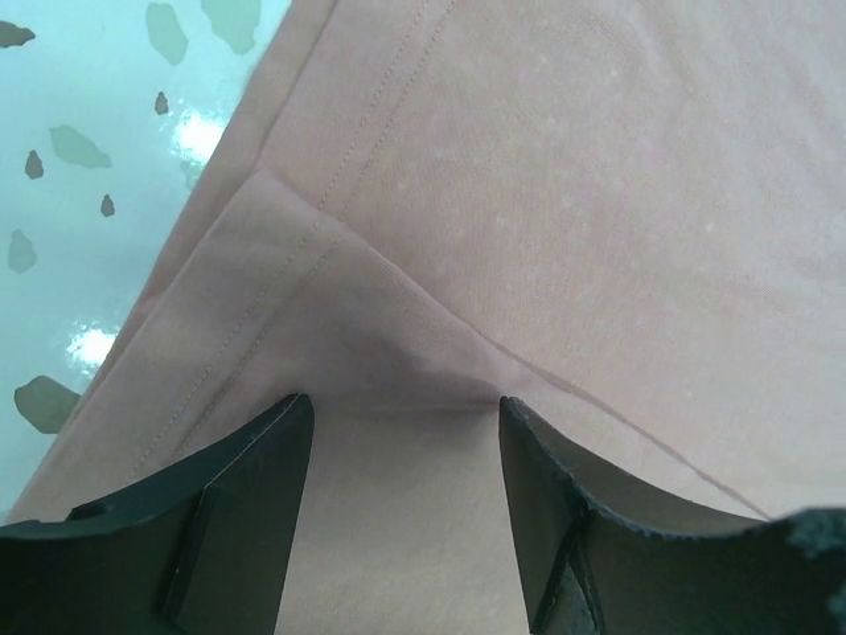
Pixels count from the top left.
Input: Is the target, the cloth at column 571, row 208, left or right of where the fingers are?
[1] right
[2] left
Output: 1
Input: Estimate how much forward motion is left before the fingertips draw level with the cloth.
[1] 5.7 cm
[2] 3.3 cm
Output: 1
